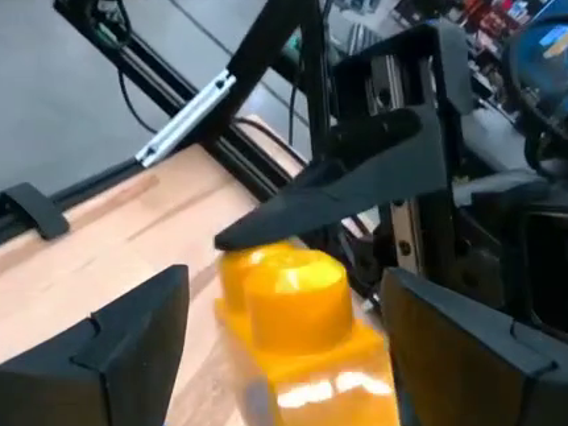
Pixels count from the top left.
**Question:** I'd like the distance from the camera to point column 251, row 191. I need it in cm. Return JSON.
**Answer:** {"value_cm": 58}

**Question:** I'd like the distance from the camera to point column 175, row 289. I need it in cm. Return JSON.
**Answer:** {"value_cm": 9}

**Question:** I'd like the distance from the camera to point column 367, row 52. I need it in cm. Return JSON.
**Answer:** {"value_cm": 18}

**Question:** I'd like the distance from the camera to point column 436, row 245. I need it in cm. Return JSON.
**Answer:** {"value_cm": 18}

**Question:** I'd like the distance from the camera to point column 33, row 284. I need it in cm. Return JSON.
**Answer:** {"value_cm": 32}

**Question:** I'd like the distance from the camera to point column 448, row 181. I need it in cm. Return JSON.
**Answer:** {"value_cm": 16}

